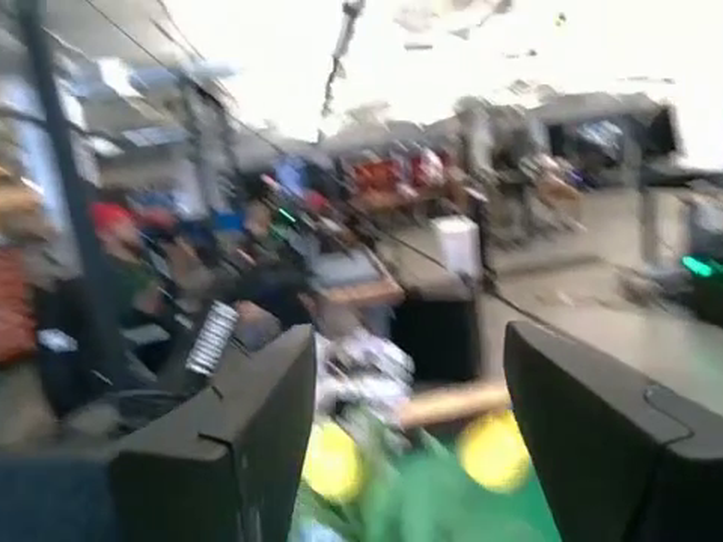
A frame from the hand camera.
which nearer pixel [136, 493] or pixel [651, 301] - Pixel [136, 493].
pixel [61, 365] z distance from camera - 2.38 m.
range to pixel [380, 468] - 0.31 m.
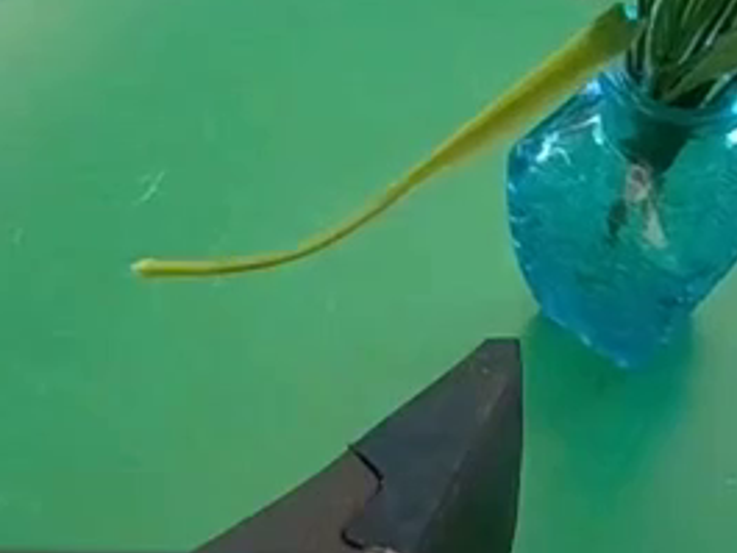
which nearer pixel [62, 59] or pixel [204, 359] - Pixel [204, 359].
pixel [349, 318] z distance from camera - 0.35 m.
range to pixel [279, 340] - 0.34 m.
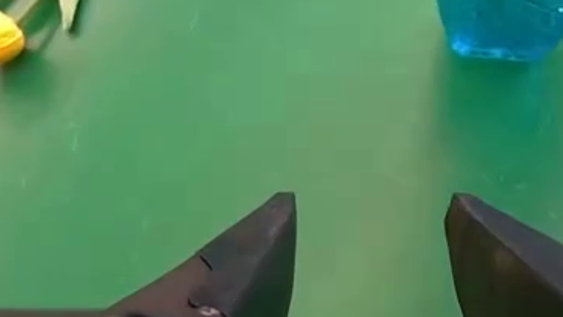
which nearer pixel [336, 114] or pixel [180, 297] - Pixel [180, 297].
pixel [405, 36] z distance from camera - 0.28 m.
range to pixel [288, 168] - 0.26 m.
